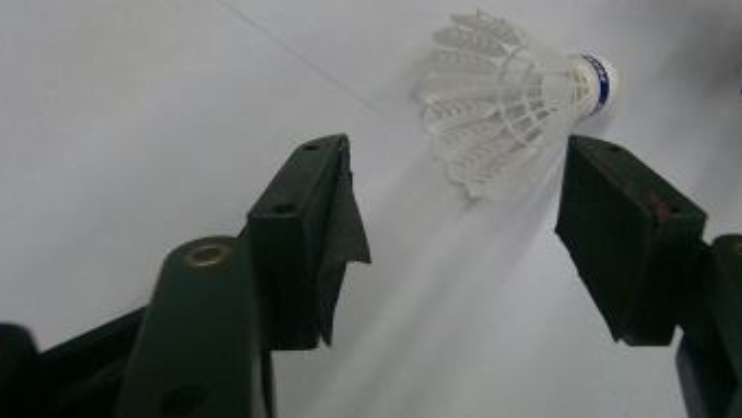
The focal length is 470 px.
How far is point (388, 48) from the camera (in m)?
0.199
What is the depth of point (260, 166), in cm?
17.1
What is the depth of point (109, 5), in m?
0.177
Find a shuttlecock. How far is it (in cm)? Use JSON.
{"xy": [510, 105], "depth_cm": 19.9}
